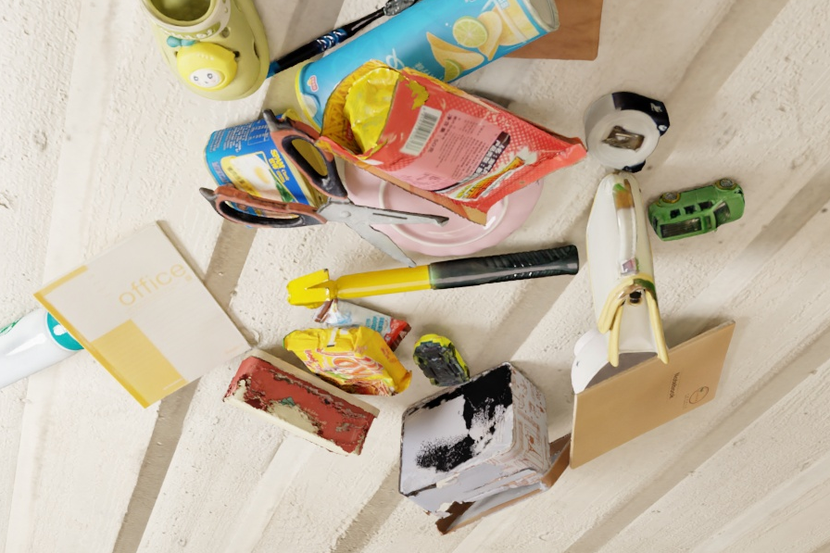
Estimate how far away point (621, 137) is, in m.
0.742
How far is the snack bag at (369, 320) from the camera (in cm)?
95.6
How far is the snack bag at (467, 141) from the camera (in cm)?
69.0
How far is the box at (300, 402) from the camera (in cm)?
99.7
